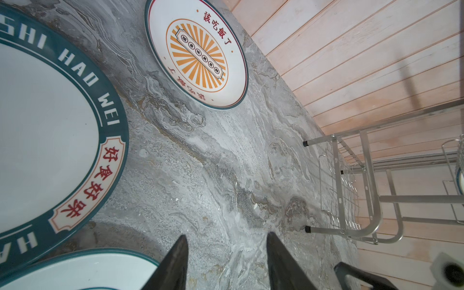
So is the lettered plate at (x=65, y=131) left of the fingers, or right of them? left
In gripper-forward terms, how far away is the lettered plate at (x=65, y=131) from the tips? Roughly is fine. 3 inches
